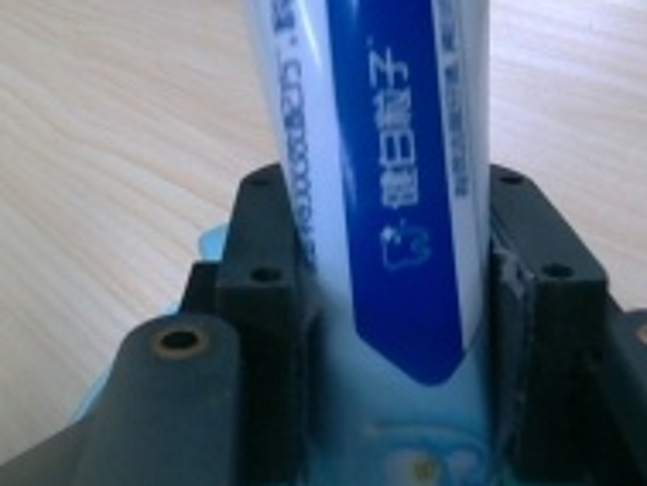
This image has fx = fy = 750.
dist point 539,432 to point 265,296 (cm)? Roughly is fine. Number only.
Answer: 3
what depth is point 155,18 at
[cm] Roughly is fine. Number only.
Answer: 41
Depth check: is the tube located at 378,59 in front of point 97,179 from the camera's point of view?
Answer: Yes
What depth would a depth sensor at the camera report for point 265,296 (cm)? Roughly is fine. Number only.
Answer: 8
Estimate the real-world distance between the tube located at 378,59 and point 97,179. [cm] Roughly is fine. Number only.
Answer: 26
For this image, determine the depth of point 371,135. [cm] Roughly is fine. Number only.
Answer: 8
